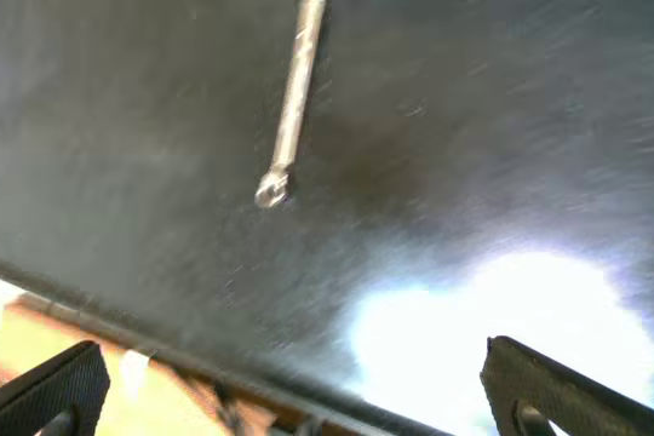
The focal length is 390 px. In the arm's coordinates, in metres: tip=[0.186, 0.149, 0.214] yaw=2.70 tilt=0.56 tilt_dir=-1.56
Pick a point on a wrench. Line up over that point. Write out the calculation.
Wrench: at (292, 103)
Spot straight below the gripper: (375, 275)
Gap right in the image ≈ -0.066 m
Gap up in the image ≈ 0.136 m
Image right, in the arm's axes = (cos(yaw), sin(yaw)) = (cos(2.70), sin(2.70)) = (-0.904, 0.427)
Image up, in the arm's axes = (-sin(yaw), cos(yaw)) = (-0.427, -0.904)
Move = gap right × image right + gap up × image up = -0.066 × (-0.904, 0.427) + 0.136 × (-0.427, -0.904) = (0.002, -0.151) m
New position = tip + move = (0.186, 0.149) + (0.002, -0.151) = (0.188, -0.002) m
Distance to move = √(0.002² + (-0.151)²) = 0.151 m
Lined up before the move (within 0.02 m)? 0.151 ≥ 0.02, so no
